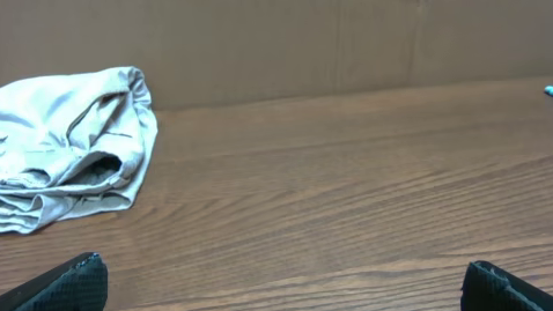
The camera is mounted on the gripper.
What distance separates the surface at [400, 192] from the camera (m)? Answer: 0.406 meters.
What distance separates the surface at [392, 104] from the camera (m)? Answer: 0.606 meters.
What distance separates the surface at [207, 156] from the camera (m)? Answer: 0.481 meters.
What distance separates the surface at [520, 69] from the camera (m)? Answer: 0.712 meters.
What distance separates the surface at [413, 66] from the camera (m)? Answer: 0.662 meters.
